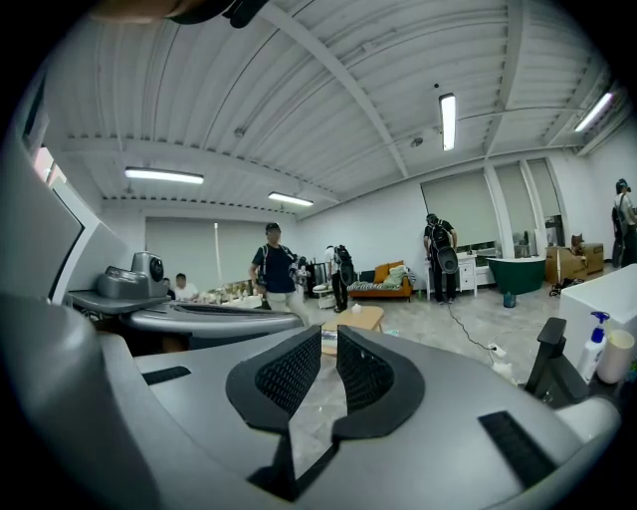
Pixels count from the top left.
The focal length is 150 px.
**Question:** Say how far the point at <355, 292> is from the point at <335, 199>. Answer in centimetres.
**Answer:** 241

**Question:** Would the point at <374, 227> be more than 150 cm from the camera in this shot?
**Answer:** Yep.

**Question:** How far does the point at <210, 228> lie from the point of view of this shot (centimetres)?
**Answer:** 327

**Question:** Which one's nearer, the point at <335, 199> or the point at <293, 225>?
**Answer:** point at <335, 199>

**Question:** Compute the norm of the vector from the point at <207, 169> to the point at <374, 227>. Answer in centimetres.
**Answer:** 375

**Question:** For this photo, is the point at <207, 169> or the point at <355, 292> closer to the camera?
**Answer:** point at <207, 169>

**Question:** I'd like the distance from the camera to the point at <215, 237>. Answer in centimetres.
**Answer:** 335

